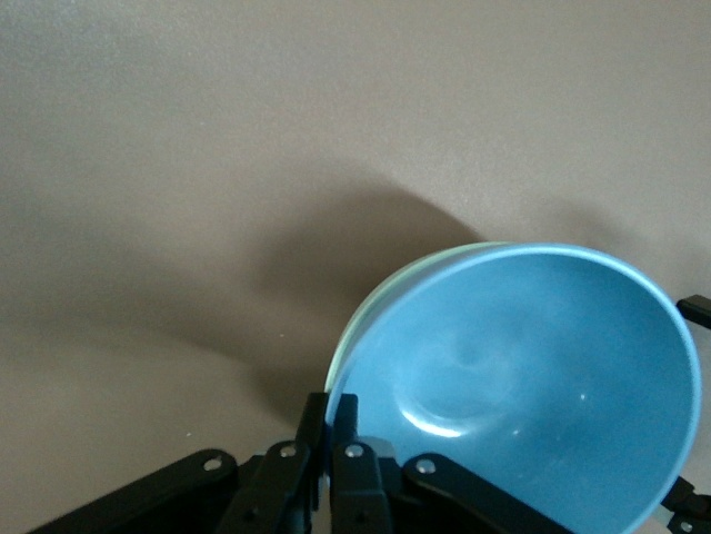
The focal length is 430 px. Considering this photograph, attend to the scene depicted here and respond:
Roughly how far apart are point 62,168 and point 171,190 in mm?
42

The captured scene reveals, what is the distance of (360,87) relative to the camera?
0.18m

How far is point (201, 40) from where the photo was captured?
16.8 cm

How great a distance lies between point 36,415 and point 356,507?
0.18 metres

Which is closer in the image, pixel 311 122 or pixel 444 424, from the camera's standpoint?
pixel 311 122

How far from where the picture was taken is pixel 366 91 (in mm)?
185

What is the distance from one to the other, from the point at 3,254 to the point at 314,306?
0.430 feet

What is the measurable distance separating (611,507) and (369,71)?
0.657 feet

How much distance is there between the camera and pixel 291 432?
0.22 meters

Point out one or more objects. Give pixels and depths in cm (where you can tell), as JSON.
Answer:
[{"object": "blue bowl", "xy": [533, 389], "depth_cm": 19.7}, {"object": "green bowl", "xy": [361, 317]}]

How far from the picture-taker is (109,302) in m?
0.19

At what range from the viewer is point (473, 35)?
18.7 centimetres

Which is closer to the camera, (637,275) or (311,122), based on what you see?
(637,275)

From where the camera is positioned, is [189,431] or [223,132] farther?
[189,431]

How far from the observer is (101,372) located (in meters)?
0.20

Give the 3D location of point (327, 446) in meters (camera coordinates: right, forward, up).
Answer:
(-0.010, 0.137, -0.056)

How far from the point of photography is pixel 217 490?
10.6cm

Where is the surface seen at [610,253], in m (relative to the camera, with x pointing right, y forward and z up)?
(0.135, 0.230, 0.010)
